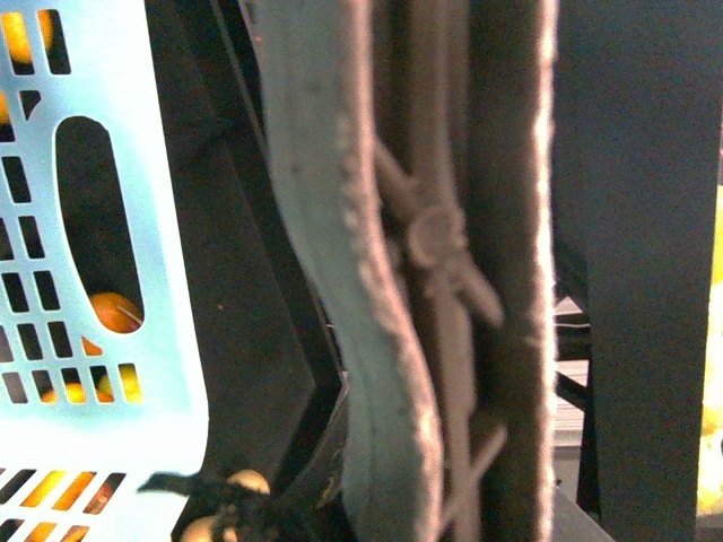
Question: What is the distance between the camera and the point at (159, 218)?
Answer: 8.2 inches.

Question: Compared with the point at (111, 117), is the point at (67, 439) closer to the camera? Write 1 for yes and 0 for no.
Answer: 0

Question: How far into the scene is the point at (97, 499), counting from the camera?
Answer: 8.9 inches.

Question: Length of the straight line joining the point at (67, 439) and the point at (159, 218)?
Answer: 5.1 inches.

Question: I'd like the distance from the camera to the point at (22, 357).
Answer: 8.8 inches.

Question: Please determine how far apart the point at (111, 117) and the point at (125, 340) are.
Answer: 4.2 inches.

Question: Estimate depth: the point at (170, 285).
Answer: 8.7 inches.

